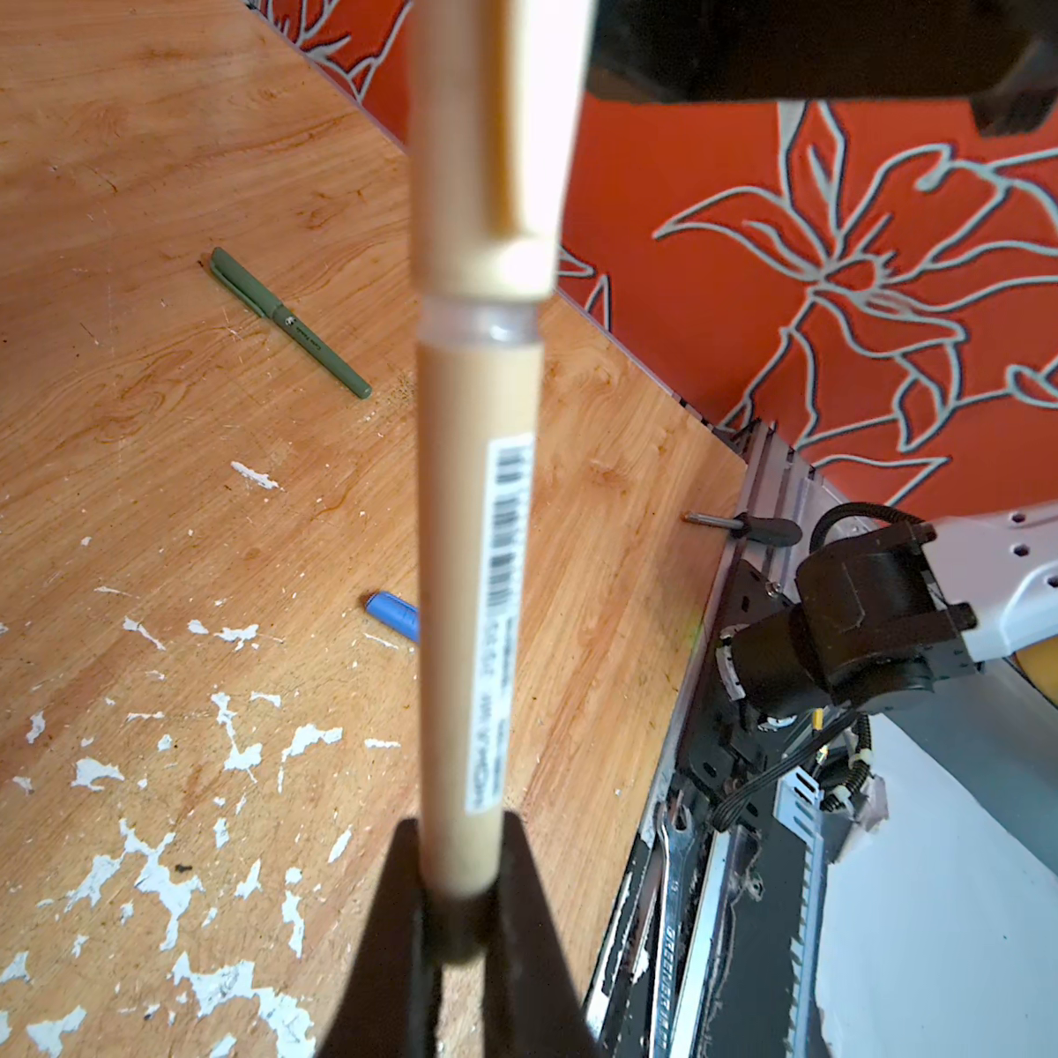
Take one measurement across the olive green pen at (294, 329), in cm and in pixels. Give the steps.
Physical size ≈ 13.8 cm
Endpoints: (211, 256), (369, 396)
Apparent size = √((369 - 211)² + (396 - 256)²) = 211 px
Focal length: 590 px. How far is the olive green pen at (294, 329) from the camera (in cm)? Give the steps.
Distance from the camera = focal length × physical size / apparent size = 590 × 13.8 / 211 = 38.6 cm
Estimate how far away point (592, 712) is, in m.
0.367
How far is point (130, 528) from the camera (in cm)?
30.1
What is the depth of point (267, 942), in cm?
24.5
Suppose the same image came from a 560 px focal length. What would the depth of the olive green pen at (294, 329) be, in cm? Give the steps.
Distance from the camera = focal length × physical size / apparent size = 560 × 13.8 / 211 = 36.6 cm
